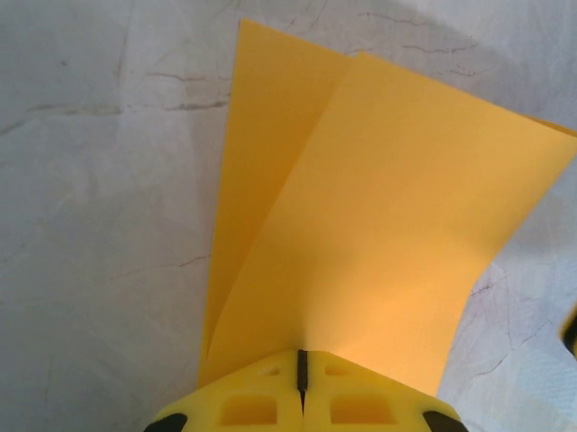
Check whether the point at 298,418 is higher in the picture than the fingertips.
No.
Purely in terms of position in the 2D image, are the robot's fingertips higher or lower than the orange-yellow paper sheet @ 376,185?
The robot's fingertips are lower in the 2D image.
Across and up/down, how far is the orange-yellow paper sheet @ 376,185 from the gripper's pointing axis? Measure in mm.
Move 17 mm to the right and 43 mm up.
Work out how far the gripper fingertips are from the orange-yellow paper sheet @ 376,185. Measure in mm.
Looks like 49 mm.
